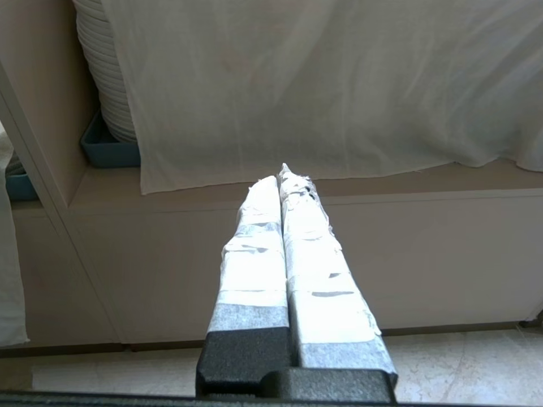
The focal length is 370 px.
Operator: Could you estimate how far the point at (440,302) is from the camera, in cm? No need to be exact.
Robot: The depth is 68 cm.
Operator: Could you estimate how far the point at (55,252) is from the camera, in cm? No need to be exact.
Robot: The depth is 51 cm.
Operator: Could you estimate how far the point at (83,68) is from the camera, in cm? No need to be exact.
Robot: The depth is 51 cm.
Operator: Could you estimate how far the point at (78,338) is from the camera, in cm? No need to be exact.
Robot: The depth is 66 cm.
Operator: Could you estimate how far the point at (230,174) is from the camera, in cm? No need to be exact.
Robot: The depth is 51 cm.
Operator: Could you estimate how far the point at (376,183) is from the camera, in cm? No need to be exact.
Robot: The depth is 51 cm.
